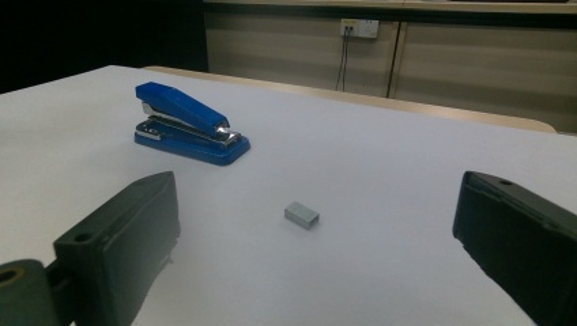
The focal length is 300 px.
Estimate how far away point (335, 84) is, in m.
1.535
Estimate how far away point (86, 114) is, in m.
0.407
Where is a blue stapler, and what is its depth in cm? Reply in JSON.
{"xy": [185, 131], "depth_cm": 31.1}
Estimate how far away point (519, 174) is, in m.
0.271
